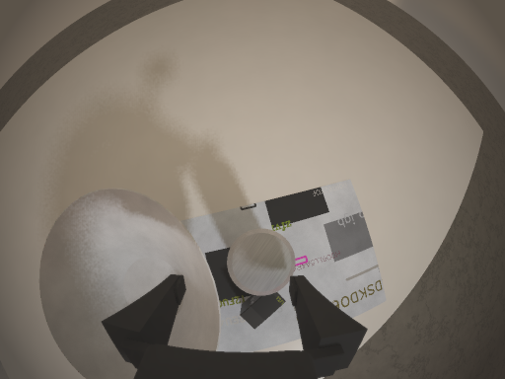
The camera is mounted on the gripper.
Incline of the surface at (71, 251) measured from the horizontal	61 deg
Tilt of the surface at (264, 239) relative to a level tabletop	0 deg
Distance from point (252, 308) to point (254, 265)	0.089 metres
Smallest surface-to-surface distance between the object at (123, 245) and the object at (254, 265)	0.015 metres
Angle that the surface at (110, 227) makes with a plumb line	30 deg
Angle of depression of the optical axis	71 deg
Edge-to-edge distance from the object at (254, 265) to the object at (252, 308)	0.006 metres
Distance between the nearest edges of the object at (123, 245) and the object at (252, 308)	0.039 metres
